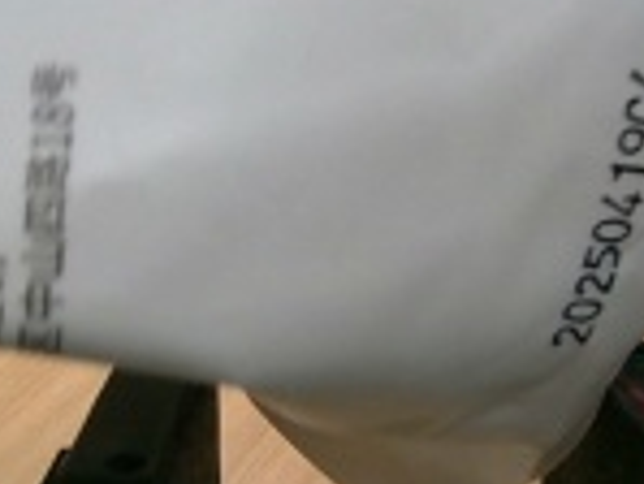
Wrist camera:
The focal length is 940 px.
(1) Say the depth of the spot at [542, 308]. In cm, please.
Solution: Approximately 6.9cm.
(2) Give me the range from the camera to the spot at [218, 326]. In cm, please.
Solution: Maybe 6.2cm.
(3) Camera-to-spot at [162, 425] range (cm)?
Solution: 7.8cm or so.
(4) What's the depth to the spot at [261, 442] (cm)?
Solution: Looks like 24.4cm.
